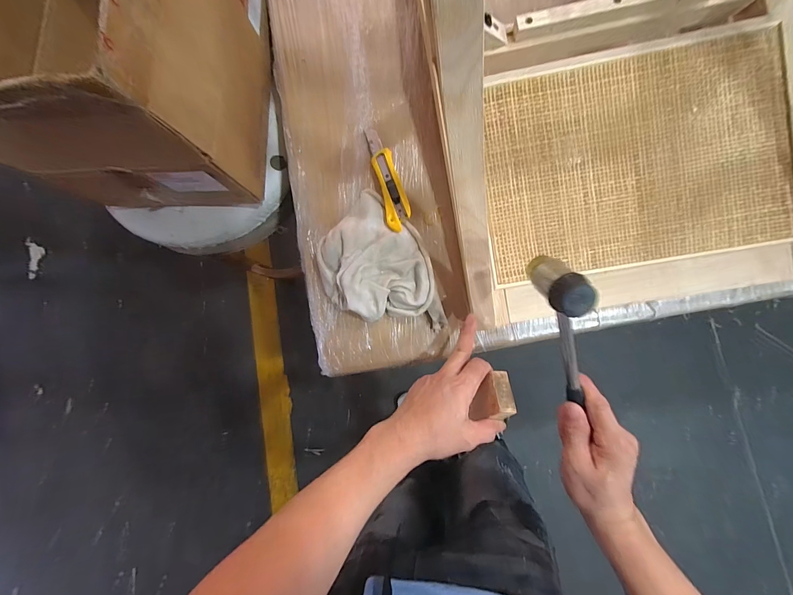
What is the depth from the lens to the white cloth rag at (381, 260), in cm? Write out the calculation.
Opposite edges: (333, 228), (442, 327)
Physical size across the line of sight: about 21.7 cm
Apparent size = sqrt((442 - 333)^2 + (327 - 228)^2) = 147 px
Focal length: about 340 px
Depth = focal length * physical size / apparent size = 340 * 21.7 / 147 = 50.2 cm
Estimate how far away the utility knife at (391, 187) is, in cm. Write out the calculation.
Opposite edges: (373, 129), (398, 233)
Physical size across the line of sight: about 16.1 cm
Apparent size = sqrt((398 - 373)^2 + (233 - 129)^2) = 107 px
Depth = focal length * physical size / apparent size = 340 * 16.1 / 107 = 51.2 cm
